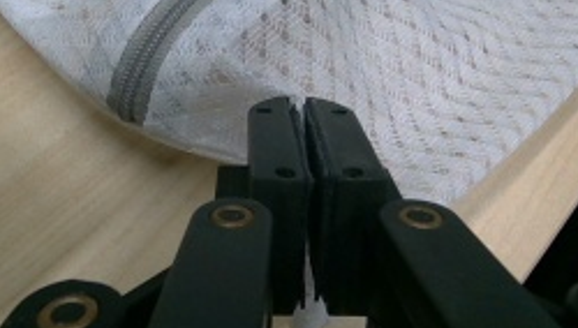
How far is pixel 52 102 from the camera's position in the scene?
0.13 metres

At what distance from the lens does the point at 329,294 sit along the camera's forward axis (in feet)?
0.28

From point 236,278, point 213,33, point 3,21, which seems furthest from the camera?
point 3,21

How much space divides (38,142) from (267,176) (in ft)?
0.24

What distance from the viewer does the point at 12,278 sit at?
0.369 ft

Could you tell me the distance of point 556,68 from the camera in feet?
0.45

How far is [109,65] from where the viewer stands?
4.00 inches

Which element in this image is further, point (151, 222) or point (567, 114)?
point (567, 114)

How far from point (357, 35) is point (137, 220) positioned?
0.234 ft

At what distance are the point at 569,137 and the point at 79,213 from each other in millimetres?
136

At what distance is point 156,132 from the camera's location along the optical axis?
103 millimetres

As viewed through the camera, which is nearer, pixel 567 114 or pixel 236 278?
pixel 236 278

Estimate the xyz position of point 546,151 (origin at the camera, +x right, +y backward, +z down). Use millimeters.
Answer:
(73, -146, -4)

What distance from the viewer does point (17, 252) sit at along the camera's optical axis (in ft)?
0.37

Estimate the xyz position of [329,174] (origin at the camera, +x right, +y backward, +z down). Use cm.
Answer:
(0.6, -8.2, 0.2)

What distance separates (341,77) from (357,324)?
0.06 m

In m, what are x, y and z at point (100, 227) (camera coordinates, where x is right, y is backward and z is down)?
(-0.045, -0.119, 0.015)

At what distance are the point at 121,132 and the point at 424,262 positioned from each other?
8.8cm

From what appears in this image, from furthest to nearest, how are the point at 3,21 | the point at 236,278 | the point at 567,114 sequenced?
1. the point at 567,114
2. the point at 3,21
3. the point at 236,278

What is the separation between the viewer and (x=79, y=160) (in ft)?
0.40

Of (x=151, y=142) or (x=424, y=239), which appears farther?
(x=151, y=142)

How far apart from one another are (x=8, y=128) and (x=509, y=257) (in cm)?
13.3

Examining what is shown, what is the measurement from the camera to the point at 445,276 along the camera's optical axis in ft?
0.21
